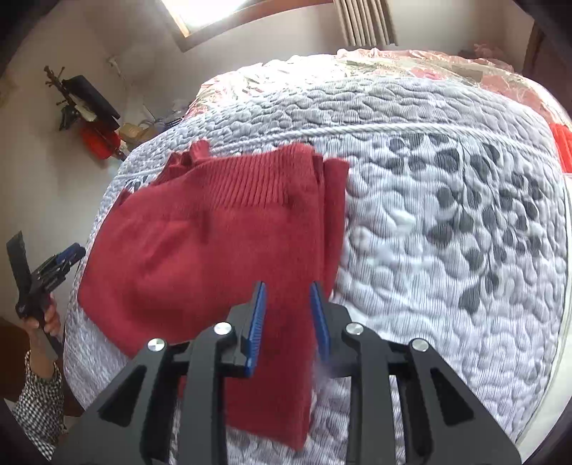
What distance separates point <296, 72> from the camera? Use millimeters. 823 millimeters
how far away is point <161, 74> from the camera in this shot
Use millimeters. 1512 millimeters
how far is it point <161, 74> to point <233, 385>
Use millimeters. 2549 millimeters
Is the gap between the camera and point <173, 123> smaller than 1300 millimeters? no
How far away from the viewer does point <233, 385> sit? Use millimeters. 155 millimeters
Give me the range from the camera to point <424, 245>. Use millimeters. 155 millimeters
